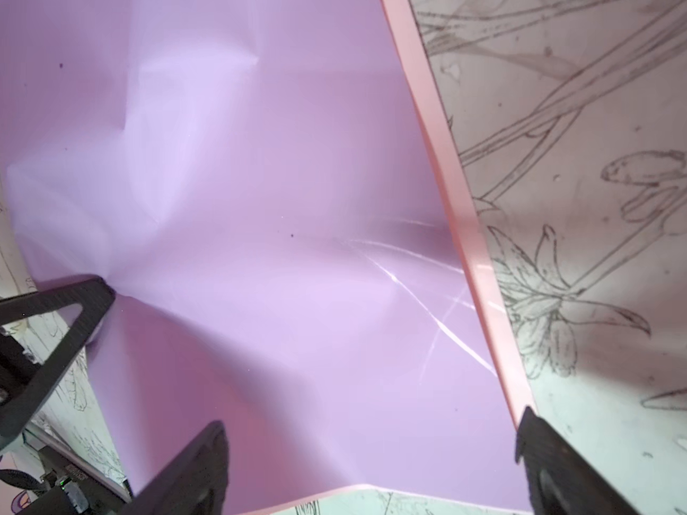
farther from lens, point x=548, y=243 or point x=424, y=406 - Point x=424, y=406
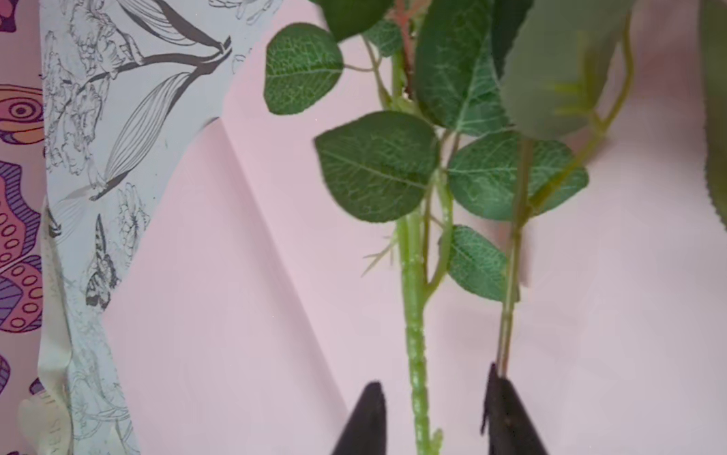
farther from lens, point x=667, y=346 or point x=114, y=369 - Point x=114, y=369
